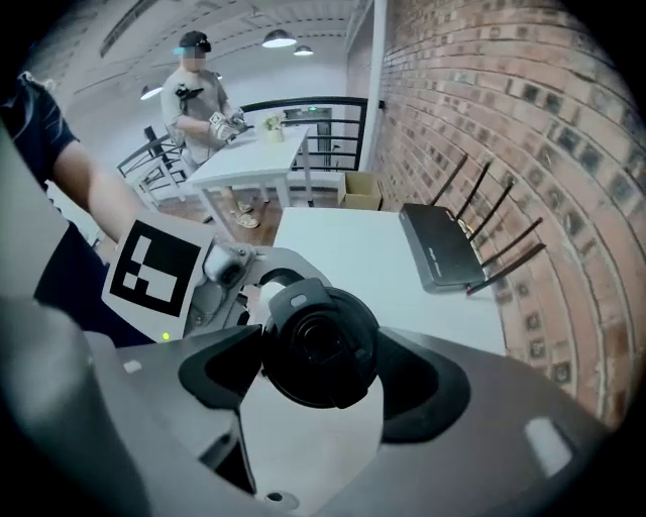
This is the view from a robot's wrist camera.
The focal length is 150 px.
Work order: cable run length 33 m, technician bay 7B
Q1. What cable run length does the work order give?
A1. The work order gives a cable run length of 33 m.

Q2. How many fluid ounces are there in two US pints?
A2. Two US pints contain 32 US fluid ounces.

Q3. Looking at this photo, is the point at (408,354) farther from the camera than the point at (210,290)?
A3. No.

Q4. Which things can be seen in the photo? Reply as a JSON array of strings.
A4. ["black router with antennas", "white tables", "brick wall", "cardboard box", "person in a cap", "another person's arm", "black and white square marker", "black railing", "hanging lamps", "potted plant"]

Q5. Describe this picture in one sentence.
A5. A wide-angle view from a gripper shows a black router with several antennas on a white table beside a brick wall, with a person in a cap standing at another white table in the background.

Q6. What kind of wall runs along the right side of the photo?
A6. It is a brick wall.

